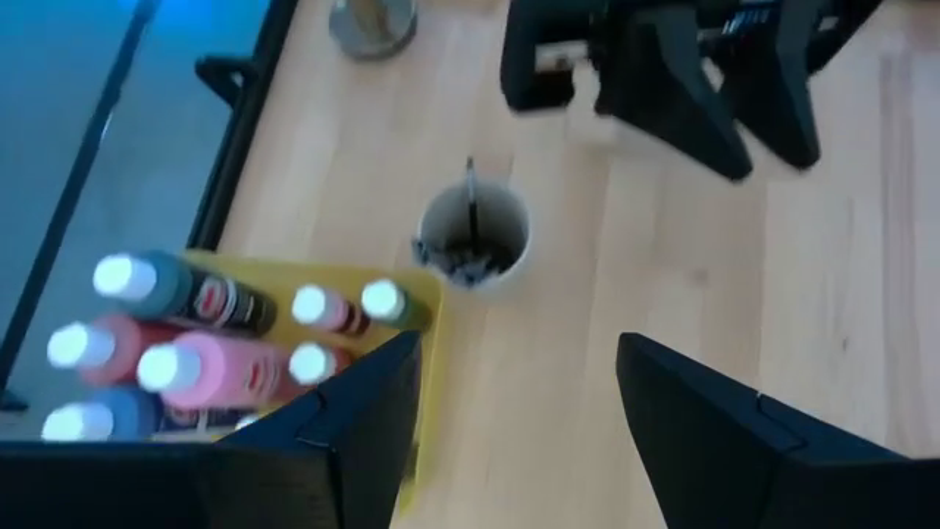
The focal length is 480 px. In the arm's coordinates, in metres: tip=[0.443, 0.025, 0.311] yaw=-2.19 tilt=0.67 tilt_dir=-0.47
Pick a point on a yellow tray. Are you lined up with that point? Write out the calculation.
Yellow tray: pixel (272, 276)
Going straight down, the gripper lands at: (532, 405)
Error right in the picture ≈ -0.243 m
Error up in the picture ≈ 0.119 m
Picture right, in the arm's axes = (cos(yaw), sin(yaw)) = (cos(-2.19), sin(-2.19)) = (-0.580, -0.814)
Picture up, in the arm's axes = (-sin(yaw), cos(yaw)) = (0.814, -0.580)
Move = error right · picture right + error up · picture up = -0.243 · (-0.580, -0.814) + 0.119 · (0.814, -0.580) = (0.238, 0.129) m
Target = tip + move = (0.443, 0.025) + (0.238, 0.129) = (0.681, 0.154) m
Distance to move = √(0.238² + 0.129²) = 0.271 m
Lined up (within 0.02 m)? 0.271 ≥ 0.02, so no
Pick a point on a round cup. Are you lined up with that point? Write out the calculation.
Round cup: pixel (501, 210)
Going straight down, the gripper lands at: (532, 405)
Error right in the picture ≈ -0.017 m
Error up in the picture ≈ 0.141 m
Picture right, in the arm's axes = (cos(yaw), sin(yaw)) = (cos(-2.19), sin(-2.19)) = (-0.580, -0.814)
Picture up, in the arm's axes = (-sin(yaw), cos(yaw)) = (0.814, -0.580)
Move = error right · picture right + error up · picture up = -0.017 · (-0.580, -0.814) + 0.141 · (0.814, -0.580) = (0.125, -0.068) m
Target = tip + move = (0.443, 0.025) + (0.125, -0.068) = (0.568, -0.043) m
Distance to move = √(0.125² + (-0.068)²) = 0.142 m
Lined up (within 0.02 m)? 0.142 ≥ 0.02, so no
